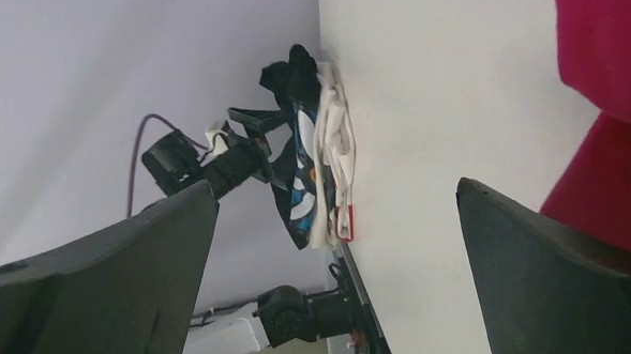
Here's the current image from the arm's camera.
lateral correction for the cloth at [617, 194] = Right.
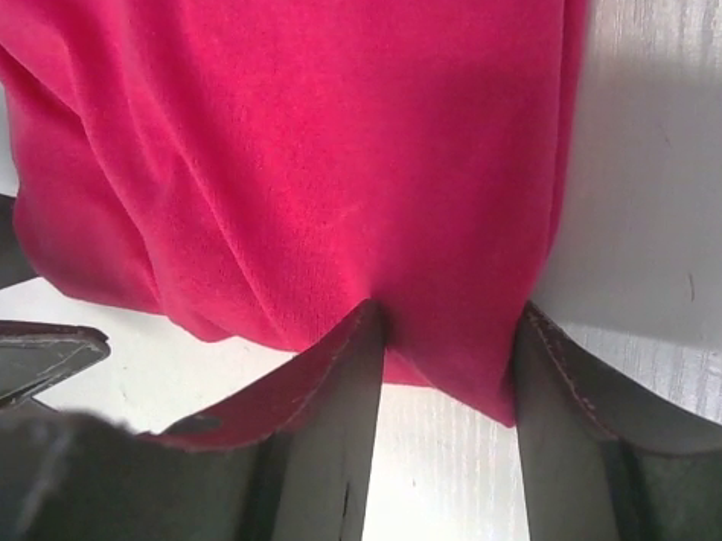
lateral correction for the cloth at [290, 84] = Left.
